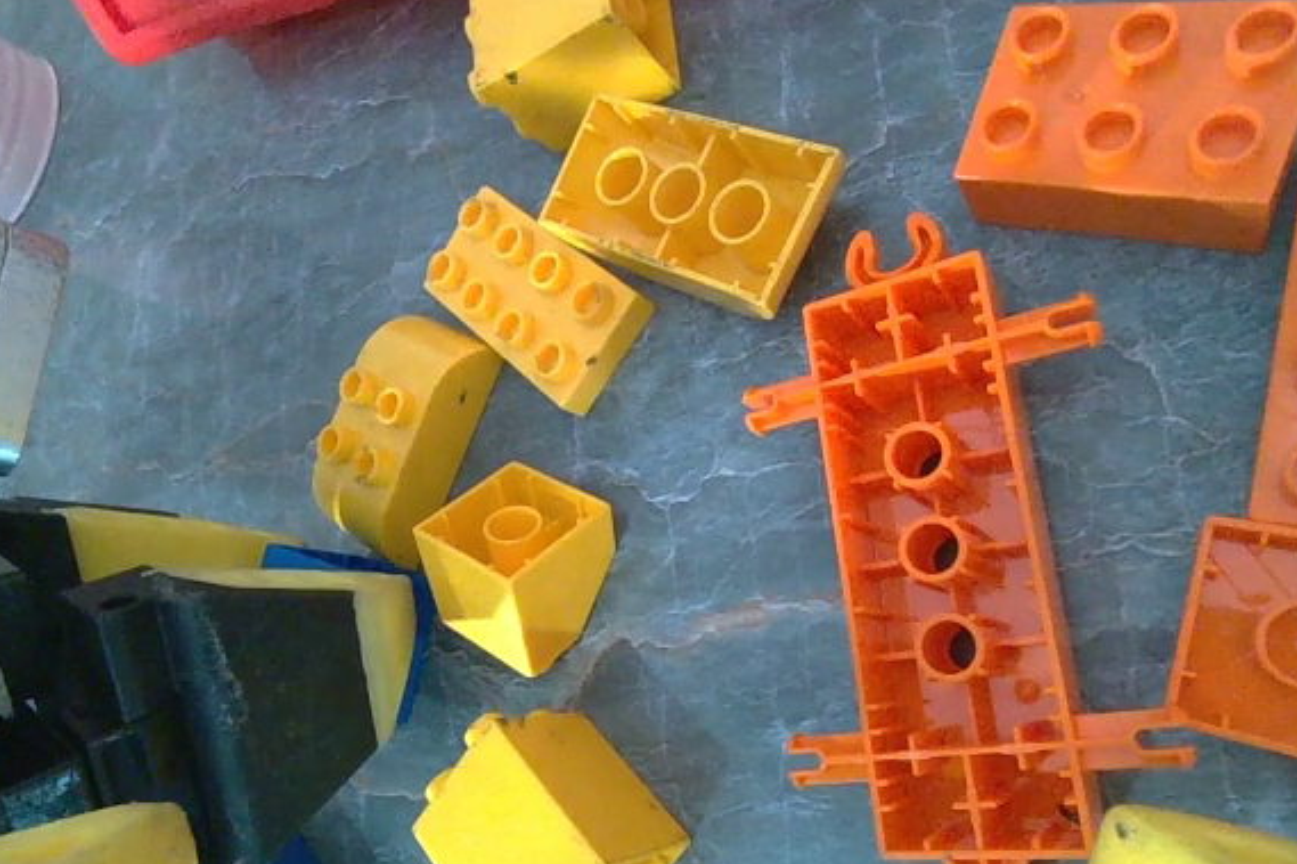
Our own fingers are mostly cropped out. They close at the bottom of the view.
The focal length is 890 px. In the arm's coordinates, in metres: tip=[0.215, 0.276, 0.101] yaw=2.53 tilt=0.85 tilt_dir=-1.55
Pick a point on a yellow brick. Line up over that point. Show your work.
Yellow brick: at (705, 204)
Going straight down, the gripper lands at: (858, 794)
Offset right in the image ≈ -0.027 m
Offset up in the image ≈ 0.113 m
Image right, in the arm's axes = (cos(yaw), sin(yaw)) = (cos(2.53), sin(2.53)) = (-0.819, 0.574)
Image up, in the arm's axes = (-sin(yaw), cos(yaw)) = (-0.574, -0.819)
Move = offset right · image right + offset up · image up = -0.027 · (-0.819, 0.574) + 0.113 · (-0.574, -0.819) = (-0.043, -0.108) m
New position = tip + move = (0.215, 0.276) + (-0.043, -0.108) = (0.172, 0.168) m
Distance to move = √((-0.043)² + (-0.108)²) = 0.116 m
Lined up to begin with (within 0.02 m)? 0.116 ≥ 0.02, so no
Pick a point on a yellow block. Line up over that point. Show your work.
Yellow block: at (548, 840)
Going straight down, the gripper lands at: (858, 794)
Offset right in the image ≈ -0.056 m
Offset up in the image ≈ -0.010 m
Image right, in the arm's axes = (cos(yaw), sin(yaw)) = (cos(2.53), sin(2.53)) = (-0.819, 0.574)
Image up, in the arm's axes = (-sin(yaw), cos(yaw)) = (-0.574, -0.819)
Move = offset right · image right + offset up · image up = -0.056 · (-0.819, 0.574) + (-0.010) · (-0.574, -0.819) = (0.052, -0.024) m
New position = tip + move = (0.215, 0.276) + (0.052, -0.024) = (0.267, 0.252) m
Distance to move = √(0.052² + (-0.024)²) = 0.057 m
Lined up to begin with (within 0.02 m)? 0.057 ≥ 0.02, so no
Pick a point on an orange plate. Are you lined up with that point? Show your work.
Orange plate: at (1129, 121)
Going straight down, the gripper lands at: (858, 794)
Offset right in the image ≈ 0.049 m
Offset up in the image ≈ 0.105 m
Image right, in the arm's axes = (cos(yaw), sin(yaw)) = (cos(2.53), sin(2.53)) = (-0.819, 0.574)
Image up, in the arm's axes = (-sin(yaw), cos(yaw)) = (-0.574, -0.819)
Move = offset right · image right + offset up · image up = 0.049 · (-0.819, 0.574) + 0.105 · (-0.574, -0.819) = (-0.100, -0.058) m
New position = tip + move = (0.215, 0.276) + (-0.100, -0.058) = (0.115, 0.218) m
Distance to move = √((-0.100)² + (-0.058)²) = 0.116 m
Lined up (within 0.02 m)? 0.116 ≥ 0.02, so no
